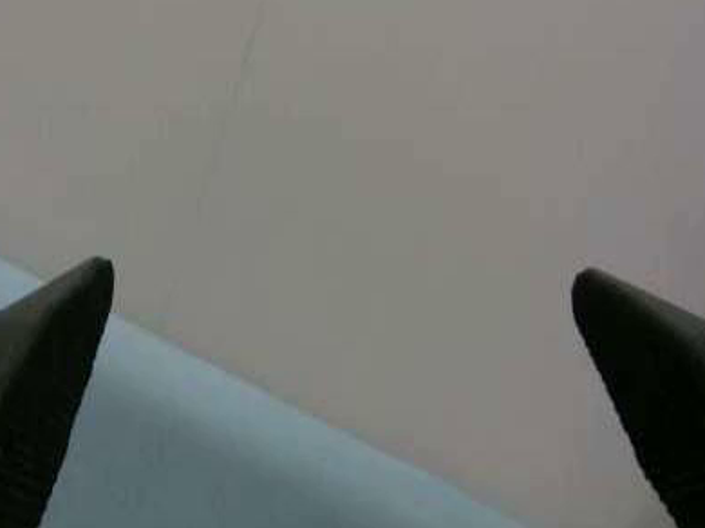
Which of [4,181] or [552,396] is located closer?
[4,181]

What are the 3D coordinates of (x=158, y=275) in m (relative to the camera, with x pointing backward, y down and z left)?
(-0.599, 0.010, 0.206)

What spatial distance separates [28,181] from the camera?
1.813ft

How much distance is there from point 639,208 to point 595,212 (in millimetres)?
62

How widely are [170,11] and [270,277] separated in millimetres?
228

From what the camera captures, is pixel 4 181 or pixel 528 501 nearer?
pixel 4 181

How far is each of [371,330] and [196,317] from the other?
198 millimetres

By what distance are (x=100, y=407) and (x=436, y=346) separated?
1.245 feet

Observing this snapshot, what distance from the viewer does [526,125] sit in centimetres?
70.2

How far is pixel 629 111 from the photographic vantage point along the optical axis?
743mm

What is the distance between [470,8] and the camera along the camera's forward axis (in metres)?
0.67

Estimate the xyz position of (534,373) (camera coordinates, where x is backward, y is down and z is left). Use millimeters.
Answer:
(-740, 101, -219)

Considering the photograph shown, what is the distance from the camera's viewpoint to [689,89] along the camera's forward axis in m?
0.77

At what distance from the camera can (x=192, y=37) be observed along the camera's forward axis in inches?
23.07

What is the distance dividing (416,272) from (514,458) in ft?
0.74

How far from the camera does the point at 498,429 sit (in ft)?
2.41

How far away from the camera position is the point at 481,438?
72.8 cm

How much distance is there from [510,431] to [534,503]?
0.273 feet

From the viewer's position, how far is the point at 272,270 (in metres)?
0.64

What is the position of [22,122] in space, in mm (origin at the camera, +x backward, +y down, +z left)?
(-547, -105, 325)
